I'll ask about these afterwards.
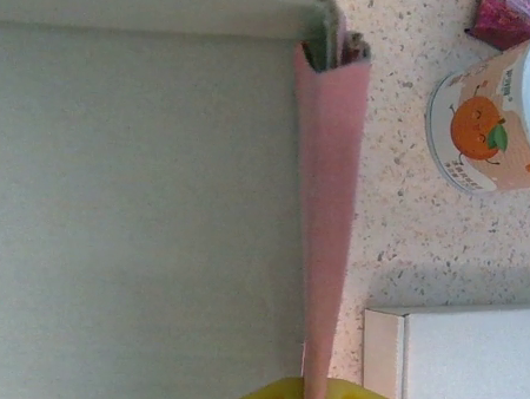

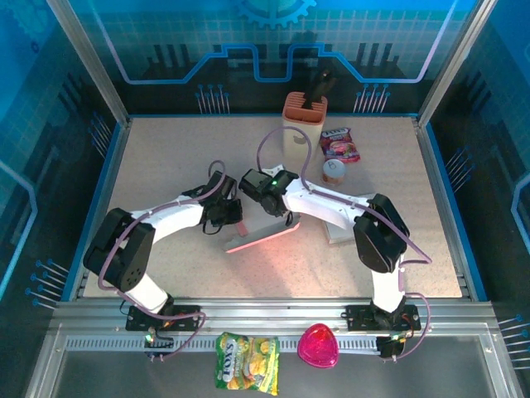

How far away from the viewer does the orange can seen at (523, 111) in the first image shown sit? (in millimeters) 201 millimeters.
